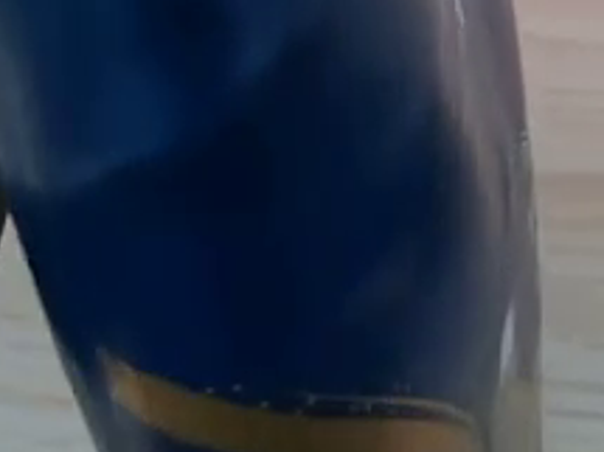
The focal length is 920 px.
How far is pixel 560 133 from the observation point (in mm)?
265

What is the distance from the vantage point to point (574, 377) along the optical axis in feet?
0.682

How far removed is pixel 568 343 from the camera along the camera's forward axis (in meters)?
0.214

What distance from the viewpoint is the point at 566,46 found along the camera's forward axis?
11.50 inches

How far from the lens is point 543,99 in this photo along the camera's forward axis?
275 mm

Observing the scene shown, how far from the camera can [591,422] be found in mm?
200
